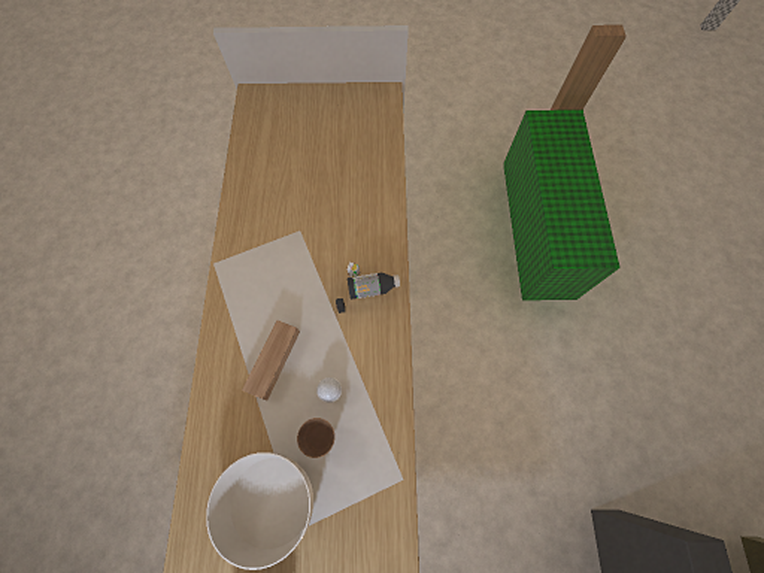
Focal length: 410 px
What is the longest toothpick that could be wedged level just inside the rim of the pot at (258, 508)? approx. 19.5 centimeters
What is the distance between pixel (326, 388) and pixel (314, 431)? approx. 10.9 centimeters
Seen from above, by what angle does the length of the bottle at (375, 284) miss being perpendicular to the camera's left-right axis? approx. 81°
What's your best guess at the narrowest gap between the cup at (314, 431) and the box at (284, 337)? approx. 11.3 centimeters
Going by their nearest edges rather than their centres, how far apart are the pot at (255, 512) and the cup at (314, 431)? approx. 2.3 centimeters
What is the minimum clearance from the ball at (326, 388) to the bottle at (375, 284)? approx. 19.6 centimeters
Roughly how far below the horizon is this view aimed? approx. 69°
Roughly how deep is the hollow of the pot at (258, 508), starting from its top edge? approx. 9.3 centimeters
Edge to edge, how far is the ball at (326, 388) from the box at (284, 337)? approx. 10.1 centimeters
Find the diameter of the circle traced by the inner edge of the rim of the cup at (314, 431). approx. 7.7 centimeters
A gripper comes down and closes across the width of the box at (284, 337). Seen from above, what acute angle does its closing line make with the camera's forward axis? approx. 69°
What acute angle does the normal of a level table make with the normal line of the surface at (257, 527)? approx. 0°
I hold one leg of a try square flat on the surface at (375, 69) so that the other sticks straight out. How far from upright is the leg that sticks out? approx. 90°
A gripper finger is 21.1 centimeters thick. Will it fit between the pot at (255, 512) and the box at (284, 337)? no
